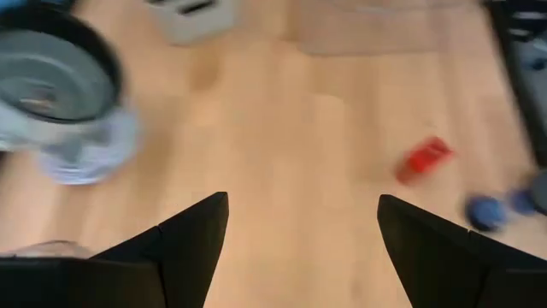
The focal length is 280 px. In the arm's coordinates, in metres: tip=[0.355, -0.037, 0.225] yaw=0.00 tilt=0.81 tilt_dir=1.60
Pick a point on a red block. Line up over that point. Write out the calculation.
Red block: pixel (424, 158)
Going straight down, the gripper lands at: (292, 262)
Offset right in the picture ~ 0.146 m
Offset up in the picture ~ 0.100 m
Picture right, in the arm's axes = (cos(yaw), sin(yaw)) = (cos(0.00), sin(0.00)) = (1.000, 0.000)
Picture up, in the arm's axes = (-sin(yaw), cos(yaw)) = (0.000, 1.000)
Move = offset right * picture right + offset up * picture up = 0.146 * (1.000, 0.000) + 0.100 * (0.000, 1.000) = (0.146, 0.100) m
New position = tip + move = (0.355, -0.037) + (0.146, 0.100) = (0.501, 0.063) m
Distance to move = sqrt(0.146**2 + 0.100**2) = 0.177 m
Lined up to begin with (within 0.02 m)? 0.177 >= 0.02, so no
